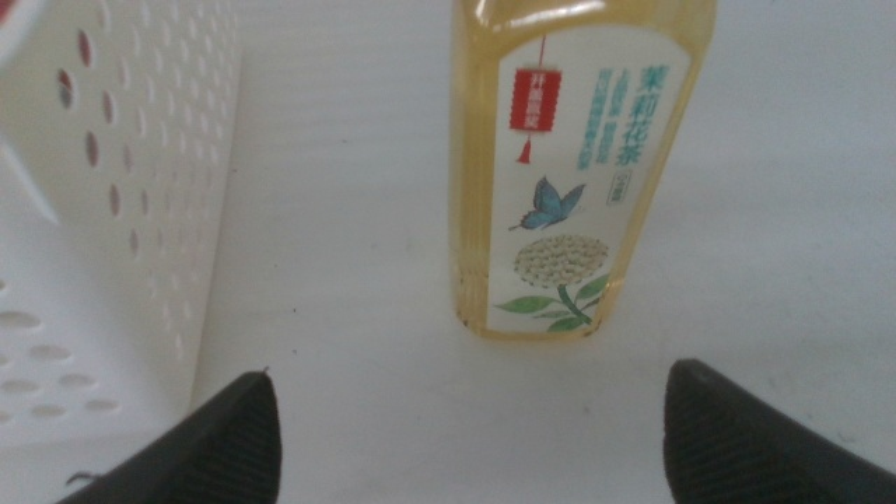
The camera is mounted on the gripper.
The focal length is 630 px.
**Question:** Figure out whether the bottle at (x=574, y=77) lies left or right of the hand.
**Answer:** right

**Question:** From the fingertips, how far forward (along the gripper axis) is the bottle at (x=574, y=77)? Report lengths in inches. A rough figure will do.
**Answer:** about 2 in

